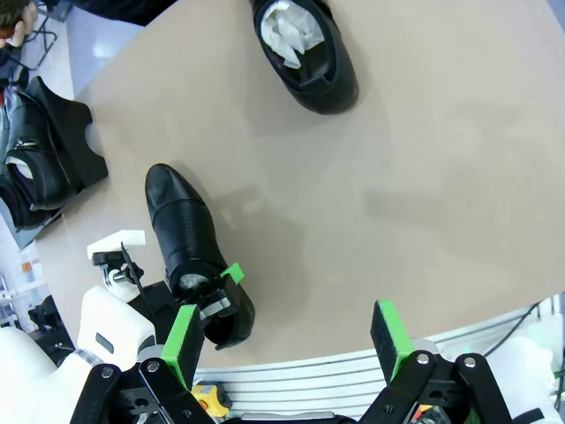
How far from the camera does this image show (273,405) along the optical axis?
0.66 m

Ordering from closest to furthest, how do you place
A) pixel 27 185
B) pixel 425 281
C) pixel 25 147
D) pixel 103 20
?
pixel 425 281
pixel 25 147
pixel 27 185
pixel 103 20

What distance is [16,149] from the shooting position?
388mm

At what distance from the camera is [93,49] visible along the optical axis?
5.700 feet

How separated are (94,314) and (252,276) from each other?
0.26 metres

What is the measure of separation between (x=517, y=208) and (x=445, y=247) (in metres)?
0.10

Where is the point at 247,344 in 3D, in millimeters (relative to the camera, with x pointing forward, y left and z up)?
(478, 53, -197)

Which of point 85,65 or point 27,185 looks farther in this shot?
point 85,65

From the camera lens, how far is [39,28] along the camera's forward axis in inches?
79.46

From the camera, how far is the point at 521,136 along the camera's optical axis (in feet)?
0.93

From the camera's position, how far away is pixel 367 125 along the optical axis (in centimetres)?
35.3

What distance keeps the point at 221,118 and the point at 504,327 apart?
1.833 feet

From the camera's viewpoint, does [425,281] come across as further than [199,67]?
No

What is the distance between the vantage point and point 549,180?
0.907ft

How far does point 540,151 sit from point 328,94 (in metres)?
0.26

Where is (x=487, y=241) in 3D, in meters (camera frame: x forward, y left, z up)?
(0.321, -0.240, -0.027)

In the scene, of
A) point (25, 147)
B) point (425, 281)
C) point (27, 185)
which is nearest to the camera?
point (425, 281)

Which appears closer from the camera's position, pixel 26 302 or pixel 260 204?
pixel 260 204

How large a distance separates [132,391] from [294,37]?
340 millimetres

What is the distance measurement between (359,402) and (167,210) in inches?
20.63

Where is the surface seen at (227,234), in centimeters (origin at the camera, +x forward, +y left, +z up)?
(45.2, 7.7, -2.2)

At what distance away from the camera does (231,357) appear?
19.54 inches

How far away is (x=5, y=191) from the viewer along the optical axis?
1.410ft
